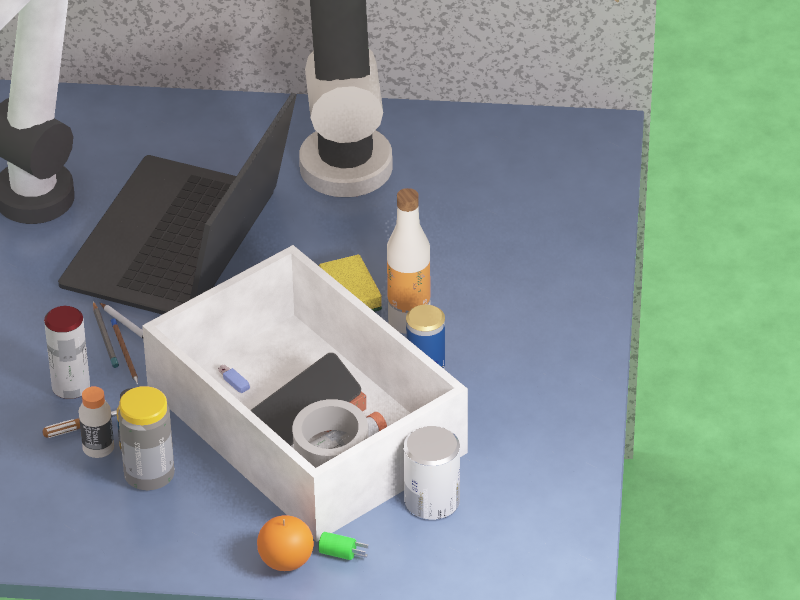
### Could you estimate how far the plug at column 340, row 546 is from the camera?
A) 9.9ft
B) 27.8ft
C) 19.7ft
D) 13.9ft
D)

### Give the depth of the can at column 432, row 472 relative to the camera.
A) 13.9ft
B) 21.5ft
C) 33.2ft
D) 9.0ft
A)

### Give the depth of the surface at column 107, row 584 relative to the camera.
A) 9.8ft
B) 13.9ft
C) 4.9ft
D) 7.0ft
B)

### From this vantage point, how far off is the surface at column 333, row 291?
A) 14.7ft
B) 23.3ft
A)

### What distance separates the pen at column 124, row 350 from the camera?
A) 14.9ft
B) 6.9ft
A)

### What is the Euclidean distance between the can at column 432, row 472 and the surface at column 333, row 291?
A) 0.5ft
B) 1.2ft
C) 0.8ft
B)

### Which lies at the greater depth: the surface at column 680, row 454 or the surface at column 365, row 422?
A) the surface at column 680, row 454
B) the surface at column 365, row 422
A)

